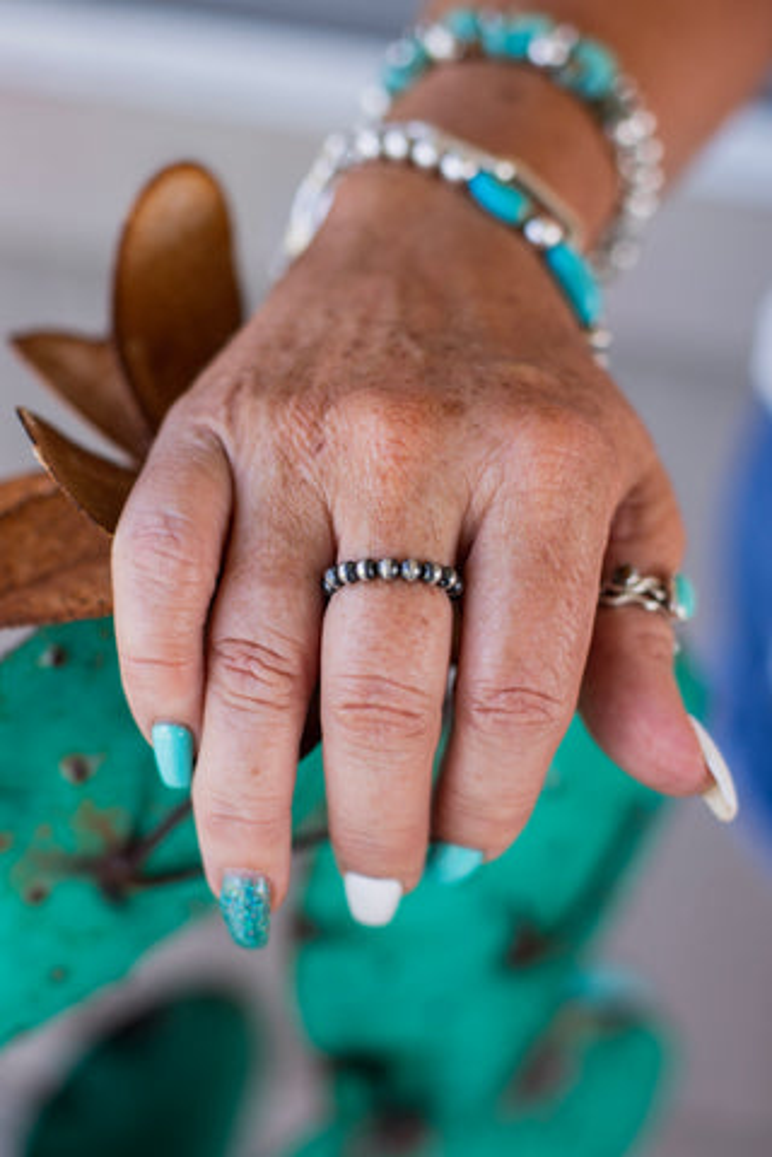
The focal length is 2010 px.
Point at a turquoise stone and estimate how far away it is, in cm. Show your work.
Location: (577, 283)
Opposite edges: (558, 247), (597, 321)
Apparent span = √((597 − 558)² + (321 − 247)²) = 84 px
Real span ≈ 1.6 cm
Distance = focal length × real span / apparent span = 2010 × 1.6 / 84 = 38.3 cm
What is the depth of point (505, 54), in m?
0.428
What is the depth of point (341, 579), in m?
0.325
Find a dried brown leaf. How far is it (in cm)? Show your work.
Location: (174, 285)
Opposite edges: (158, 425), (189, 165)
Apparent span = √((189 − 158)² + (425 − 165)²) = 262 px
Real span ≈ 5.0 cm
Distance = focal length × real span / apparent span = 2010 × 5.0 / 262 = 38.4 cm
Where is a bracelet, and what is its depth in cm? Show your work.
Location: (478, 184)
Opposite edges: (324, 148), (594, 273)
Apparent span = √((594 − 324)² + (273 − 148)²) = 298 px
Real span ≈ 5.9 cm
Distance = focal length × real span / apparent span = 2010 × 5.9 / 298 = 39.8 cm
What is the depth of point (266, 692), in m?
0.324
